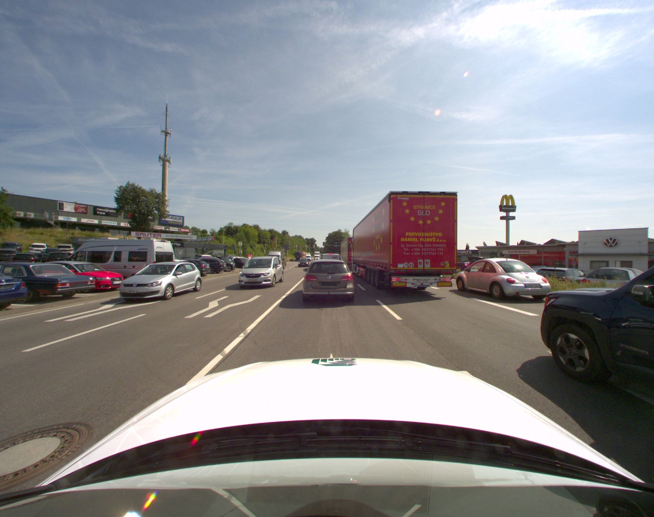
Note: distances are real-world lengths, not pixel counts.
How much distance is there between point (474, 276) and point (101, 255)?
1916 centimetres

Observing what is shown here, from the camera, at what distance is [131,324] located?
6535 millimetres

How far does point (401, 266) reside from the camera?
10.1 meters

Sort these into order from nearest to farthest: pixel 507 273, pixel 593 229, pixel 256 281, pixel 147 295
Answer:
pixel 507 273 < pixel 147 295 < pixel 256 281 < pixel 593 229

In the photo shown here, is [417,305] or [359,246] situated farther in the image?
[359,246]

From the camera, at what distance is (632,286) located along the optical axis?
8.27ft

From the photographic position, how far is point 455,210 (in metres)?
10.1

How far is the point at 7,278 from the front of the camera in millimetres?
8441

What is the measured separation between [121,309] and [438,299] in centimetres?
1054

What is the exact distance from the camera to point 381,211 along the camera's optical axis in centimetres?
1155

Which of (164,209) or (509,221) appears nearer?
(509,221)

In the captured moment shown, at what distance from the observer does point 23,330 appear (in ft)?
20.2

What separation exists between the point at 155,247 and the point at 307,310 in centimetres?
1210

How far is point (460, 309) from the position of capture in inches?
302

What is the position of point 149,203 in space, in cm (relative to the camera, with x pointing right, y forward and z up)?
(-3705, 5688, 1141)

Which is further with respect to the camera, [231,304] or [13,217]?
[13,217]

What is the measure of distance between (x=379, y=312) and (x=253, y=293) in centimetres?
622

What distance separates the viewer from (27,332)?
588cm

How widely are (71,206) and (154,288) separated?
2991 inches

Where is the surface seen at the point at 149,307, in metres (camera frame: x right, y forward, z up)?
(-5.72, 8.82, -1.55)

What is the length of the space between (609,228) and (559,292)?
31.7 meters

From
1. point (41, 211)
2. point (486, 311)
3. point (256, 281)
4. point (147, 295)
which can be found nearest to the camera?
point (486, 311)

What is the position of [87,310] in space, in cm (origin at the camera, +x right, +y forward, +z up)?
(-743, 849, -159)
